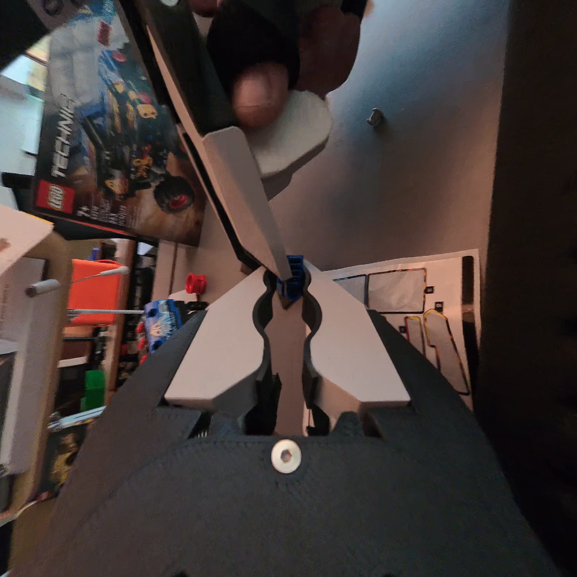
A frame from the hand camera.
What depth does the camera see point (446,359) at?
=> 4.4 inches
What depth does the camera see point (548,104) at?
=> 3.2 inches
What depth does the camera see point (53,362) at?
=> 11.1 inches
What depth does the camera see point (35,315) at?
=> 10.4 inches
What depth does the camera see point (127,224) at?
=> 13.0 inches
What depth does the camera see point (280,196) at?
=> 9.1 inches
